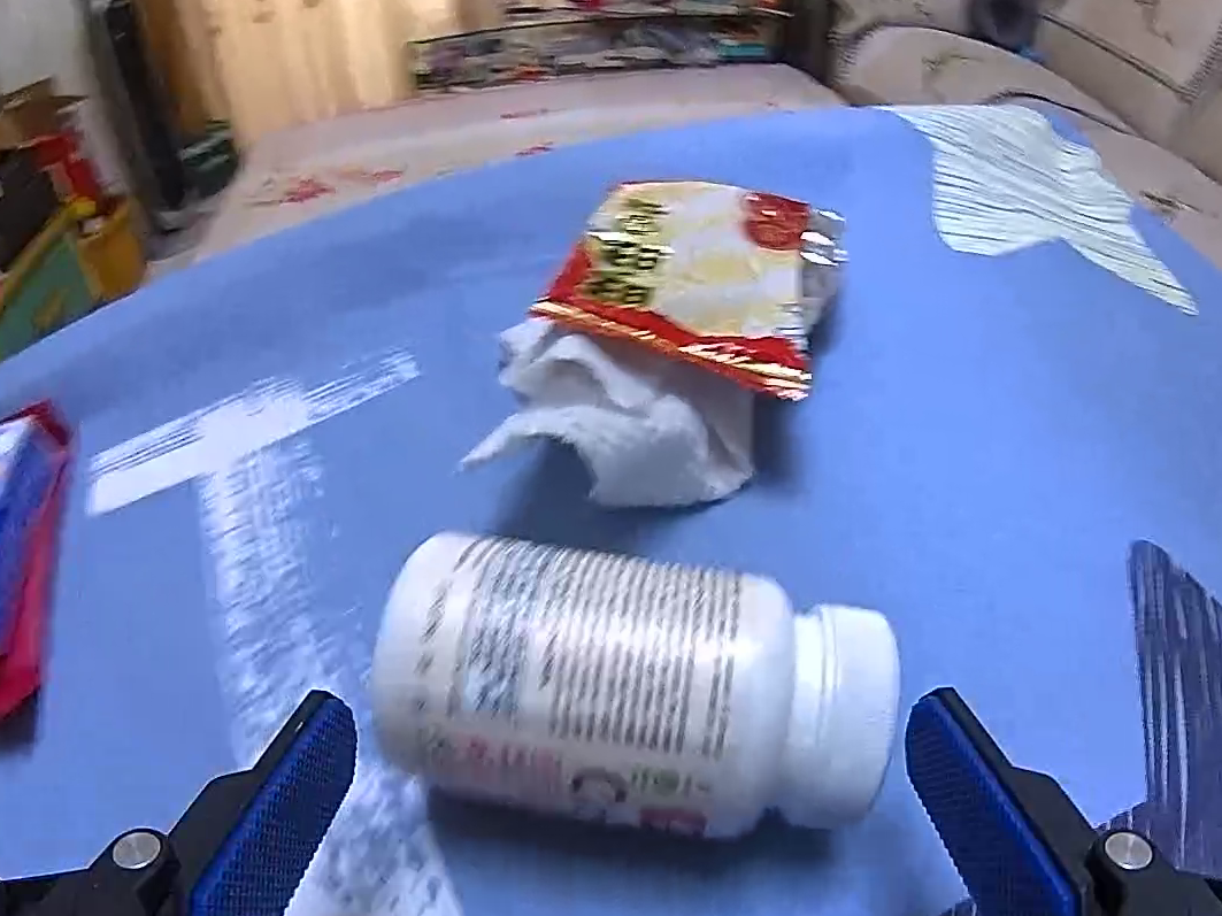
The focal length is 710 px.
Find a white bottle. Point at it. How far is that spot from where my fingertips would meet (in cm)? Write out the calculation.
Where the fingertips would meet: at (621, 697), depth ≈ 13.1 cm
White bottle: at (630, 692), depth ≈ 9.6 cm
Ahead = object depth − fingertip depth = 9.6 − 13.1 = -3.5 cm
Right of the fingertips ≈ 0.1 cm
Down from the fingertips ≈ -1.0 cm
Straight-line distance = √(ahead² + right² + down²) = √((-3.5)² + 0.1² + (-1.0)²) = 3.6 cm
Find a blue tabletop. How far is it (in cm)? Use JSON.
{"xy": [975, 468], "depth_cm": 18.0}
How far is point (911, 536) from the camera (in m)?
0.166
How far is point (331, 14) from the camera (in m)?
1.863
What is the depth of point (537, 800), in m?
0.101
